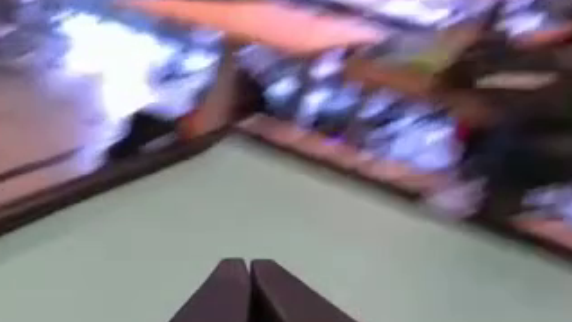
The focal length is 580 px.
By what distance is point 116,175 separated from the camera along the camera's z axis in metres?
0.58

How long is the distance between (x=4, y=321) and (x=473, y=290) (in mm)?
424

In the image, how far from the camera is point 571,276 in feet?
2.21

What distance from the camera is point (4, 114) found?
123.01 inches

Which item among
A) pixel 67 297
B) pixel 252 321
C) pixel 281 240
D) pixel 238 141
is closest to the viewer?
pixel 252 321

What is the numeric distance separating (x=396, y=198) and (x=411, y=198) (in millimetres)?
17

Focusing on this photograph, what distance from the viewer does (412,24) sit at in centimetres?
370.9

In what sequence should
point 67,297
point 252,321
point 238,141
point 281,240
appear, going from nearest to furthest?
1. point 252,321
2. point 67,297
3. point 281,240
4. point 238,141

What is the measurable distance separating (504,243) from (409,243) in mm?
144

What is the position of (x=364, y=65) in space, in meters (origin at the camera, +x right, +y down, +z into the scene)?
(0.278, -0.352, 2.251)

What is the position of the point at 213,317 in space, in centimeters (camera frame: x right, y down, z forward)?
(-1.0, 2.1, 7.8)

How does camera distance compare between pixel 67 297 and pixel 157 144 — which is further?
pixel 157 144

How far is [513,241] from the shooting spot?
0.72 metres

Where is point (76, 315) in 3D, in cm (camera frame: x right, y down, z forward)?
(-14.1, 10.4, 37.2)

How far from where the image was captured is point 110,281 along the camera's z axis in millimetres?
420

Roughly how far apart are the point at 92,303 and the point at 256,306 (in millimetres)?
339

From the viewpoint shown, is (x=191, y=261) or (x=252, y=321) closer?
(x=252, y=321)

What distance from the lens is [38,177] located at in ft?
8.29

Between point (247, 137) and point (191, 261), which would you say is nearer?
point (191, 261)

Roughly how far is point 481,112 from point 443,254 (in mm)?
152

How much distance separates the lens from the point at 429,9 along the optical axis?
3667 mm

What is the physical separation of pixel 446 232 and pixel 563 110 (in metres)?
0.20

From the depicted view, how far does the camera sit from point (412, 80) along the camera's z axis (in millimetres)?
2190
